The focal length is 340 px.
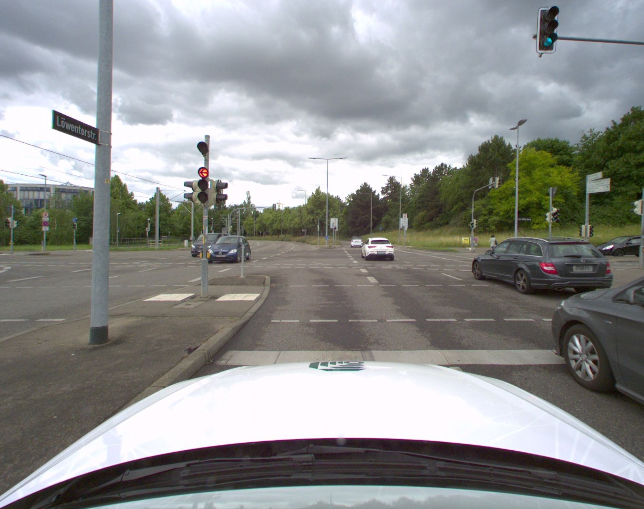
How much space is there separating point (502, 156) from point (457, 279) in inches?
1856

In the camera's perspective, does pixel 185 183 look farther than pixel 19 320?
Yes

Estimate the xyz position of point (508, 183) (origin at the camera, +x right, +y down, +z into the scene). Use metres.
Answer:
(26.55, -9.91, 46.51)

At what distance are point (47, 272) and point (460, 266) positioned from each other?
1877 centimetres

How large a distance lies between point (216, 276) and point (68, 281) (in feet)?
16.4

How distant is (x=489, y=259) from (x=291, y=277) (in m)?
6.62

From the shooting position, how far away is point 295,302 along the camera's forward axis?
25.5 ft

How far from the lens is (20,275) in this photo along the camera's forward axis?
14445 millimetres

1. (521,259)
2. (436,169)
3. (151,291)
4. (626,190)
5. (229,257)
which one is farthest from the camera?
(436,169)

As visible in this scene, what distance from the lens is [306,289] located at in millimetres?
9466

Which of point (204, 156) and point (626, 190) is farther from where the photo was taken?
point (626, 190)

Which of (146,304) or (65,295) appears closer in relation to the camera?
(146,304)

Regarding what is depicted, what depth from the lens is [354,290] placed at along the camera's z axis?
9.23 meters

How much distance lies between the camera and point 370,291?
9185 millimetres

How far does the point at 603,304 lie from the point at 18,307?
405 inches

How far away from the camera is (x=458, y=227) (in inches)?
2305

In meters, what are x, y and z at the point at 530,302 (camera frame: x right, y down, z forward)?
(4.62, 1.04, 7.39)

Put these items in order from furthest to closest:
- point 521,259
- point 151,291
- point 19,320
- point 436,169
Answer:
point 436,169 > point 151,291 > point 521,259 > point 19,320

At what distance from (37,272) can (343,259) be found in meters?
15.6

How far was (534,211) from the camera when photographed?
1789 inches

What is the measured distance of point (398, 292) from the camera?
889 centimetres

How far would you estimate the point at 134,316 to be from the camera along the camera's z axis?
6.51m

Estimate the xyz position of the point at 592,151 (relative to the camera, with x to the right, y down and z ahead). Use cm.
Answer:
(4220, -1574, 5021)
